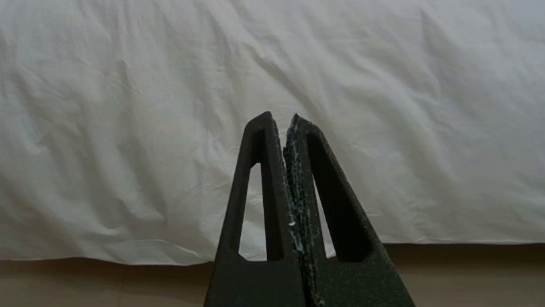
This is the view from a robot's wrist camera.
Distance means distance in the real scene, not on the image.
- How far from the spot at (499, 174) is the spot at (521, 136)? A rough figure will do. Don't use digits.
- seven centimetres
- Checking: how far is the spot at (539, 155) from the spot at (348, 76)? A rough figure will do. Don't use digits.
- thirty-three centimetres
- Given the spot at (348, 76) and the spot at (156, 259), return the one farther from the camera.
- the spot at (156, 259)
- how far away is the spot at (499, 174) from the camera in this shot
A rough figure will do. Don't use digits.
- sixty-nine centimetres
